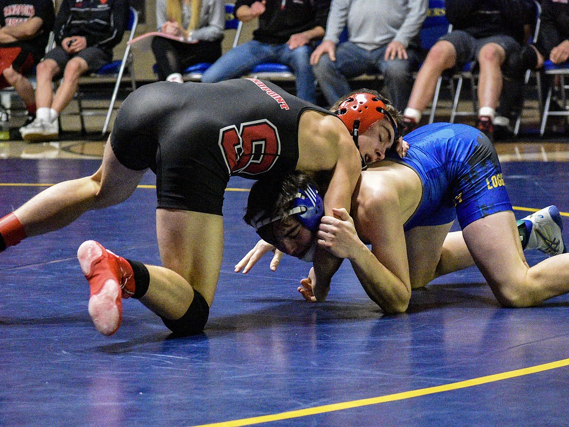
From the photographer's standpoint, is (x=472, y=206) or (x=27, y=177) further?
(x=27, y=177)

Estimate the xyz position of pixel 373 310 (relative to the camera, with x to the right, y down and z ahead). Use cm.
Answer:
(29, 32, 577)

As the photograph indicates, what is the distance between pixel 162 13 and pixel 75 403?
1209cm

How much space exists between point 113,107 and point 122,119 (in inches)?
511

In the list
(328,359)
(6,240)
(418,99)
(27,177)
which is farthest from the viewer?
(418,99)

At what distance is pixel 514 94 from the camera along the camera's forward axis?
15321mm

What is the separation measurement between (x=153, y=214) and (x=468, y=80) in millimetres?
12228

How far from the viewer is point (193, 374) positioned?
4.37 metres

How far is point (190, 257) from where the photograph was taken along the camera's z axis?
504 cm

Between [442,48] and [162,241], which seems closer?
[162,241]

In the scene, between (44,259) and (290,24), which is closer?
(44,259)

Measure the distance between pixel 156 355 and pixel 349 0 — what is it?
10.4m

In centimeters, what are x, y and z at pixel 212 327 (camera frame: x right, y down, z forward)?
(-22, 34, 532)

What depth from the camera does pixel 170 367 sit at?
4.48m

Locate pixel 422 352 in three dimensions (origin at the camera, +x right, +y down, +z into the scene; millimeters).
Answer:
(371, 374, 4736)

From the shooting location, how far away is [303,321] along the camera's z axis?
18.0 feet

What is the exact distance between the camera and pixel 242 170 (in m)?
5.37

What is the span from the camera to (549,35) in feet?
48.0

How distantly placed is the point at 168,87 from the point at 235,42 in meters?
11.8

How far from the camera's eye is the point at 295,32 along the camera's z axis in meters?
15.1

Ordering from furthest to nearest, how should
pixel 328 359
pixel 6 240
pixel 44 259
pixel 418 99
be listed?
1. pixel 418 99
2. pixel 44 259
3. pixel 6 240
4. pixel 328 359

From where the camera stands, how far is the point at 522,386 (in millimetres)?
4137

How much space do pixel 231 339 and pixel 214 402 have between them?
3.58 ft
